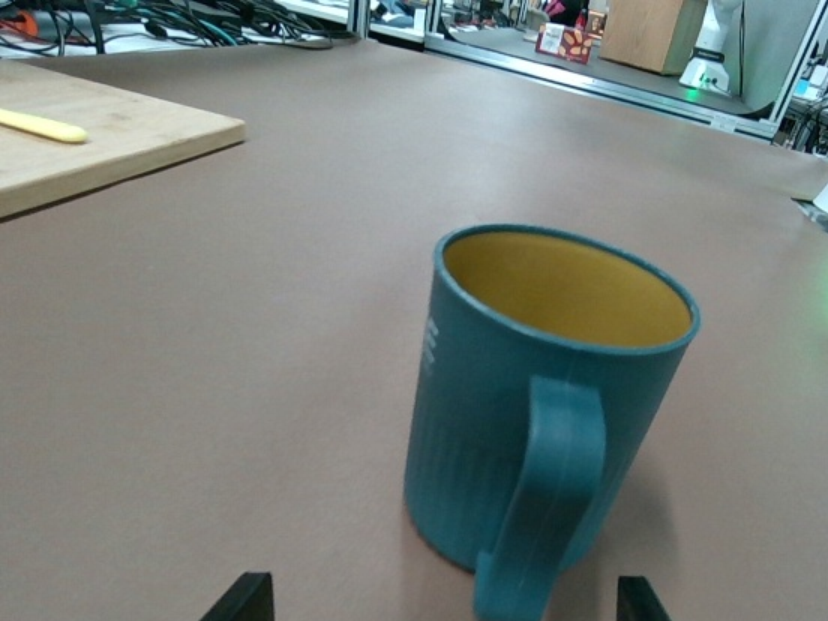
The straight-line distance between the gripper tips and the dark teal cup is 6.2cm.
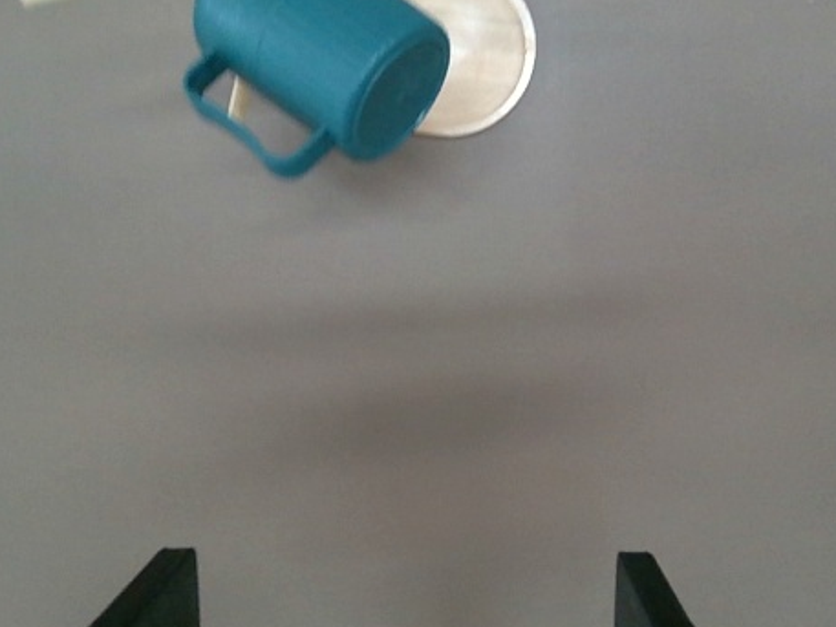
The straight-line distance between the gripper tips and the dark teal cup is 25.4cm.
